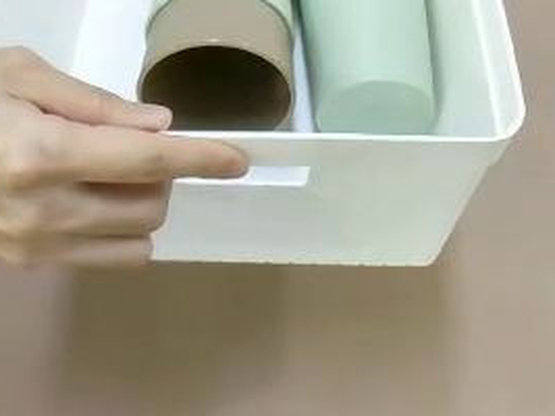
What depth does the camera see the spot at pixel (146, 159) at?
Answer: Looks like 0.266 m.
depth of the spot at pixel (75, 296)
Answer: Close to 0.548 m.
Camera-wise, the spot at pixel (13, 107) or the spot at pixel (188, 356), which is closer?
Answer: the spot at pixel (13, 107)
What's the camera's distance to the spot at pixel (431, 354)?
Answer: Depth: 0.514 m.
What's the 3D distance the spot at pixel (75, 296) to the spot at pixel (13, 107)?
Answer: Roughly 0.312 m in a straight line.
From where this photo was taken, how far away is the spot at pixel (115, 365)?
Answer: Roughly 0.521 m from the viewpoint.
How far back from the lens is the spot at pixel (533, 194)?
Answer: It's about 0.574 m away.
